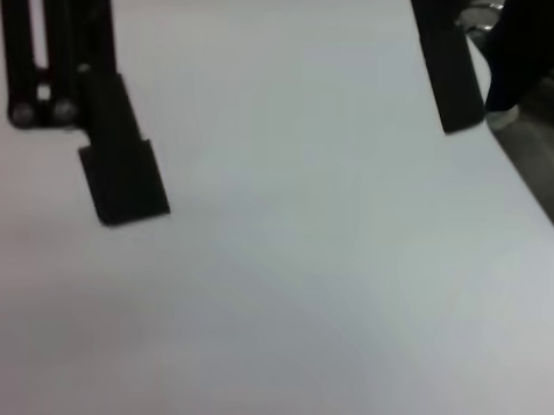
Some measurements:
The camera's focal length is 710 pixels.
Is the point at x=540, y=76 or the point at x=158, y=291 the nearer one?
point at x=158, y=291

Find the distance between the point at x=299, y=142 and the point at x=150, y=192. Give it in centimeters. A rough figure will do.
17

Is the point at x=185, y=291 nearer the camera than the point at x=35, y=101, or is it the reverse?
point at x=35, y=101

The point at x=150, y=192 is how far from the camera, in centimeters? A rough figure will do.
18

